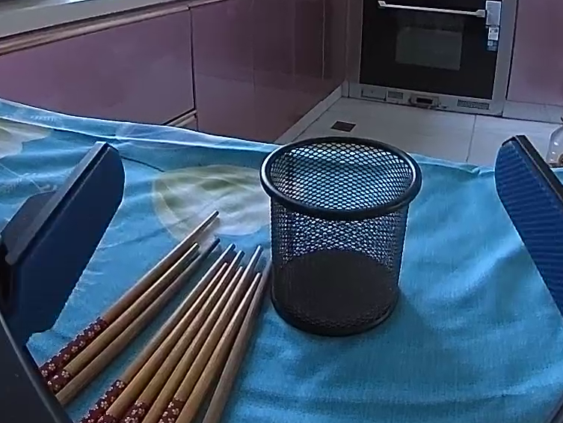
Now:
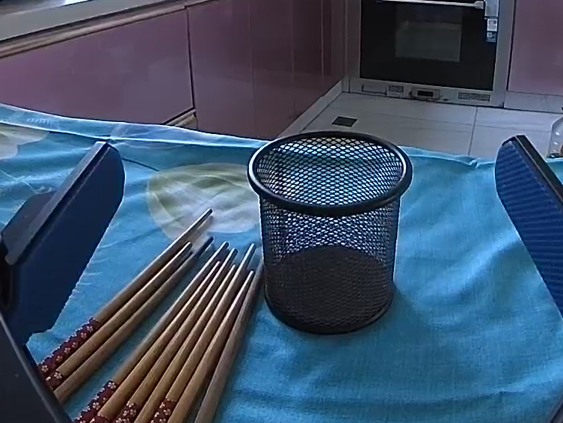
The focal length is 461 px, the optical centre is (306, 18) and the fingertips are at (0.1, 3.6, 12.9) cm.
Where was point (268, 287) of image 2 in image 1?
[274, 289]
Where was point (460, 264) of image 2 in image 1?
[463, 269]
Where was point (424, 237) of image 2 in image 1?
[427, 242]
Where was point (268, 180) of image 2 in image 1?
[279, 183]
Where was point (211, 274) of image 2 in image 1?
[218, 275]
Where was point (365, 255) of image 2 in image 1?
[373, 259]
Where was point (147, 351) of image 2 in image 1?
[155, 351]
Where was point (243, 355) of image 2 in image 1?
[250, 355]
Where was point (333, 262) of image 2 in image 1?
[340, 265]
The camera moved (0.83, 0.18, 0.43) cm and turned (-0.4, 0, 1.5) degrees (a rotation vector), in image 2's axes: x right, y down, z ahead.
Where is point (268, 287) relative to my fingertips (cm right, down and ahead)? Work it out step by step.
Match in image 1: (274, 289)
Lens distortion: too large to triangulate
Depth ~ 24.3 cm
Right of the camera ~ -2.3 cm
Down from the camera ~ 16.3 cm
From the fingertips = (right, down, depth) - fingertips = (-2.3, 16.3, 24.3) - (0.1, 3.6, 12.9) = (-2.4, 12.7, 11.4) cm
Between the fingers? no
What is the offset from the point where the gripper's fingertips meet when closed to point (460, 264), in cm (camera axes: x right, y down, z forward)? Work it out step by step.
Match in image 1: (463, 269)
Lens distortion: too large to triangulate
Depth ~ 27.1 cm
Right of the camera ~ 10.5 cm
Down from the camera ~ 16.9 cm
From the fingertips = (right, down, depth) - fingertips = (10.5, 16.9, 27.1) - (0.1, 3.6, 12.9) = (10.4, 13.3, 14.2) cm
Between the fingers? no
